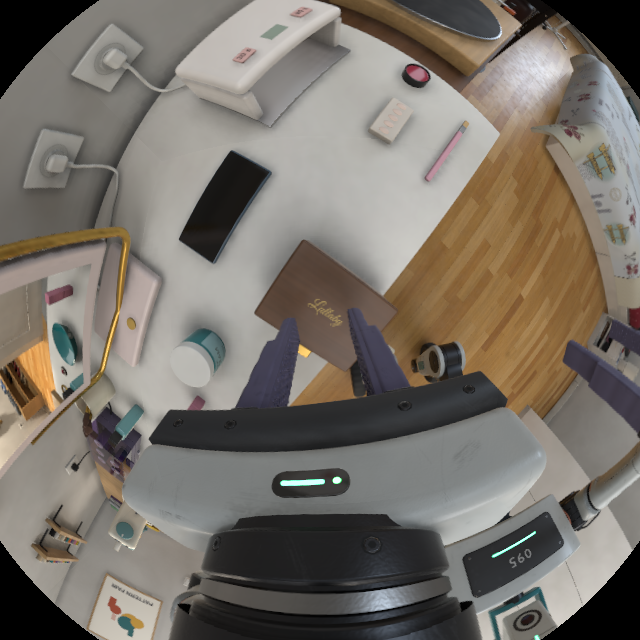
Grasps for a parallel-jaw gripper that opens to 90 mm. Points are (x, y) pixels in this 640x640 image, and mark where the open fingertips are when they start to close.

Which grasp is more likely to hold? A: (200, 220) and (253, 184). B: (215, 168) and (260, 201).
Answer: B

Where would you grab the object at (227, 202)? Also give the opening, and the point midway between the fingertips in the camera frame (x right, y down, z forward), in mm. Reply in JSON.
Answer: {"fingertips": [[199, 192], [248, 222]], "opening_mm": 90, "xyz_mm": [-130, -151, 269]}

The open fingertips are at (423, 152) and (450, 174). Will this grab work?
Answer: Yes

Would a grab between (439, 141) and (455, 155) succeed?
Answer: Yes

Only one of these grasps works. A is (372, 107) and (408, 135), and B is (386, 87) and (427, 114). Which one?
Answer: A

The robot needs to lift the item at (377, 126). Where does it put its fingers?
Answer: [[372, 110], [407, 133]]

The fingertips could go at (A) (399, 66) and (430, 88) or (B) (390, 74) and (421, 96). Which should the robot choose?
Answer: A

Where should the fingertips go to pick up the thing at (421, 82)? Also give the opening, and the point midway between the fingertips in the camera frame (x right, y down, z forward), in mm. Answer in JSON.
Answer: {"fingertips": [[396, 67], [433, 88]], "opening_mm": 62, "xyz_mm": [139, -354, 188]}

